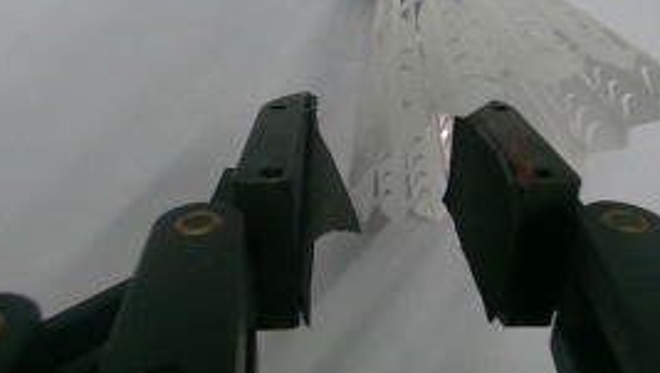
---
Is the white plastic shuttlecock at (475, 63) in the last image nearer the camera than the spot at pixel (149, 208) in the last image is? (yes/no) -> Yes
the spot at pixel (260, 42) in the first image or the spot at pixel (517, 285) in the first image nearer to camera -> spot at pixel (517, 285) in the first image
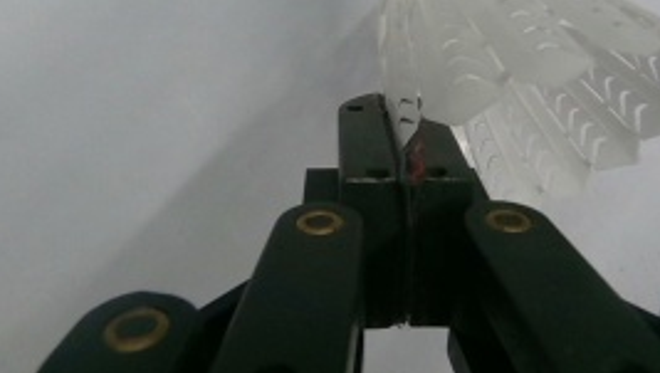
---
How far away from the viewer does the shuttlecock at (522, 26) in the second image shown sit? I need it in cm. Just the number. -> 9.4
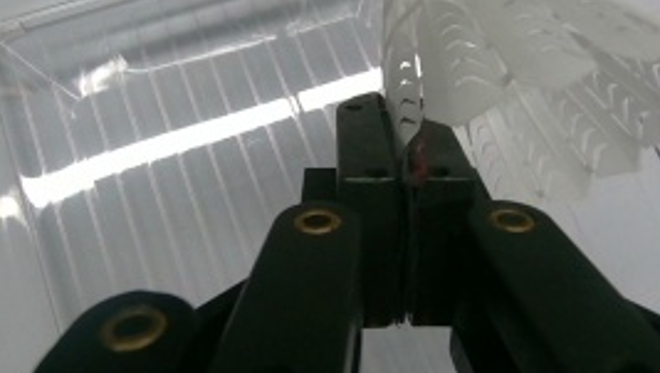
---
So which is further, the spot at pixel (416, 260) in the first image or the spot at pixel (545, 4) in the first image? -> spot at pixel (416, 260) in the first image
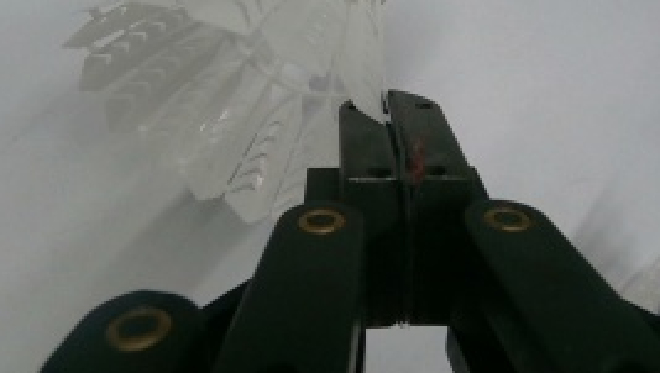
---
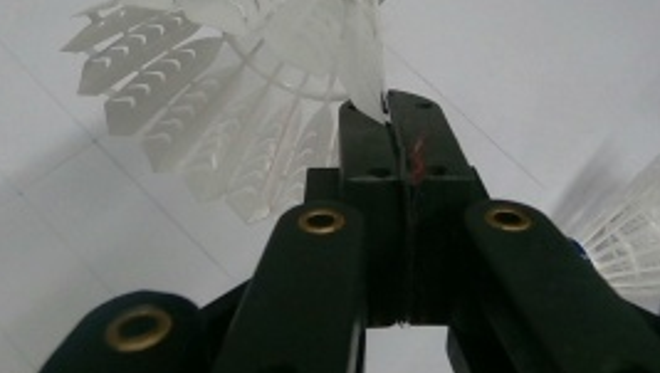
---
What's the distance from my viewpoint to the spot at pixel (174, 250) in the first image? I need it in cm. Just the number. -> 7.1
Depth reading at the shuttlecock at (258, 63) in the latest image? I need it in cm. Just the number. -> 11.2
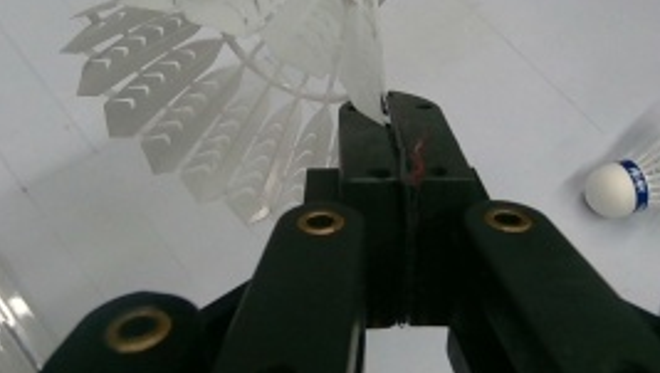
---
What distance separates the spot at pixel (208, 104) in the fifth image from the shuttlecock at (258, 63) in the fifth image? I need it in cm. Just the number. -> 1.4
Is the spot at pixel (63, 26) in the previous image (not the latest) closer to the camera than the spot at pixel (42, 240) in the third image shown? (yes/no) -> No
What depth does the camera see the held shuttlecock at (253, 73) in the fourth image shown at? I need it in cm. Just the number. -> 11.4
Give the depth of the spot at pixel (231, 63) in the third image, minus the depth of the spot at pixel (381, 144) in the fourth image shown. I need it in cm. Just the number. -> 9.2
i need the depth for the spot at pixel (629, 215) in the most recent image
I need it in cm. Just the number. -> 26.1
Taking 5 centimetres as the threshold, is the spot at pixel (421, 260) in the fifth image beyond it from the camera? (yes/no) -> Yes
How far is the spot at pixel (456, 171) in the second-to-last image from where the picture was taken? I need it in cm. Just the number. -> 8.8
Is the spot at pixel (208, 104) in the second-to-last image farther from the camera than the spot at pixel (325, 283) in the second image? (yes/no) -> Yes
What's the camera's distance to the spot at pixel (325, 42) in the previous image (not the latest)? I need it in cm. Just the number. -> 10.7
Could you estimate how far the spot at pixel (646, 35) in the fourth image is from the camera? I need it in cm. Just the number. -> 19.2
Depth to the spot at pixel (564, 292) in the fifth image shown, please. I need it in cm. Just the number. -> 6.2
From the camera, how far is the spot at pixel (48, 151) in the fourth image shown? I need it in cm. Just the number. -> 14.9
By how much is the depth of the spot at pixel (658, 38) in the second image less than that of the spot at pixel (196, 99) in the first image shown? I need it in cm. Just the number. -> 4.0
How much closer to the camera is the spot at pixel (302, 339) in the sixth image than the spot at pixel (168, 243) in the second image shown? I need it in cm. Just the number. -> 7.7
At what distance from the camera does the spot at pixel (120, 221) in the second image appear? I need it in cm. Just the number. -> 13.5
